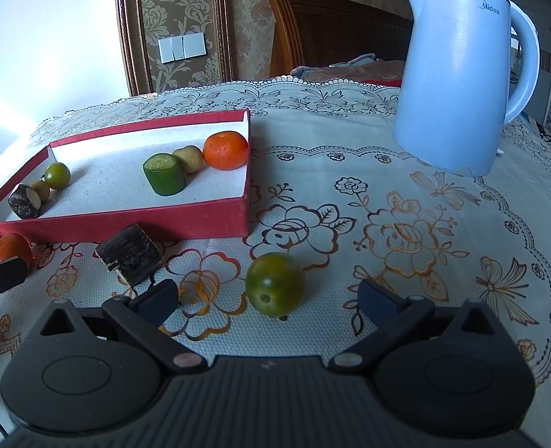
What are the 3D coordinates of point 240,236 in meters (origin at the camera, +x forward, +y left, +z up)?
(0.190, 0.024, -0.009)

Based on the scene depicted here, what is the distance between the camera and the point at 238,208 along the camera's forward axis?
6.76 inches

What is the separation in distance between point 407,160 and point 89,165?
389 mm

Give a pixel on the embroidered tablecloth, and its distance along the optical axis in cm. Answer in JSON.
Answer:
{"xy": [404, 217], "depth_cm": 20.2}

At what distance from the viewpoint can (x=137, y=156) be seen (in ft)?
0.972

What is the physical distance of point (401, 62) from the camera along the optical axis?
1365 millimetres

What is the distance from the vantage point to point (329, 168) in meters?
0.259

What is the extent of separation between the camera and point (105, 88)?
69.6 cm

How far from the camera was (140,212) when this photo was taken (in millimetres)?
166

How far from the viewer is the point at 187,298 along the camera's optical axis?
154 millimetres

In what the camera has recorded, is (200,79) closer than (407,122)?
No

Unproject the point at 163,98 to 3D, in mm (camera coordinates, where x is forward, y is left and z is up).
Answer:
(509, 239, 268)

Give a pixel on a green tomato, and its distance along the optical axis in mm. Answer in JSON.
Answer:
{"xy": [275, 283], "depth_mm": 130}

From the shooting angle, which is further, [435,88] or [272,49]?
[272,49]

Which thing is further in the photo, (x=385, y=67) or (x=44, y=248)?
(x=385, y=67)

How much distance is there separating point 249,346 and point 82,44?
0.967m

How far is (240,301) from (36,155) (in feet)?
1.215

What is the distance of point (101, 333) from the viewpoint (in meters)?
0.074

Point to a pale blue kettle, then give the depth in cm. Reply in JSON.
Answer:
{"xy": [456, 78], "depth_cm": 21.1}

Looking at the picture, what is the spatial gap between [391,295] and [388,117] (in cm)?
36.9
